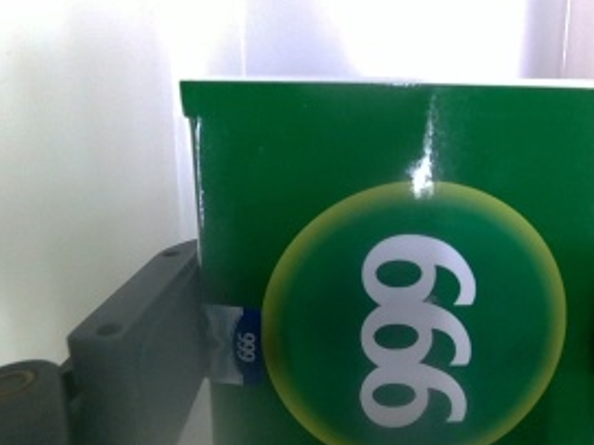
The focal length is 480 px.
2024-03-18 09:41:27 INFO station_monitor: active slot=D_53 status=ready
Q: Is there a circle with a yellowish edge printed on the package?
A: Yes, there is.
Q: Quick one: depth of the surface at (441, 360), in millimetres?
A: Around 80 mm.
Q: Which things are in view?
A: A green box and a dark grey gripper part.
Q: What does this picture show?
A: A close-up of a glossy package with a round emblem and sideways white digits, next to a dark grey gripper part against a pale background.
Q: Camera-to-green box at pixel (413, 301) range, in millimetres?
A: 79 mm.
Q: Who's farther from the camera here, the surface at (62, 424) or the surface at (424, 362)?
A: I think the surface at (424, 362).
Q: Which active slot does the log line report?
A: The active slot is D_53.
